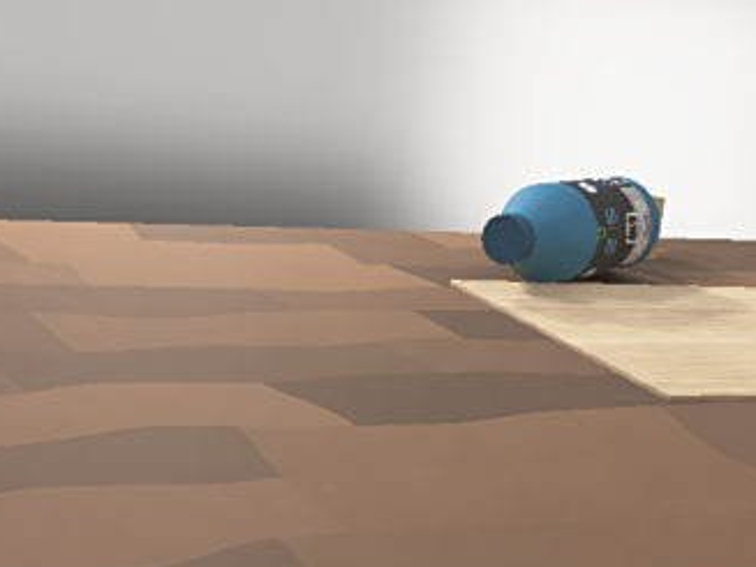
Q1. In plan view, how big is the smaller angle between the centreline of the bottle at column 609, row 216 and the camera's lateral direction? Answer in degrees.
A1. About 54°

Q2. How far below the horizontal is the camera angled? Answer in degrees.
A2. About 11°

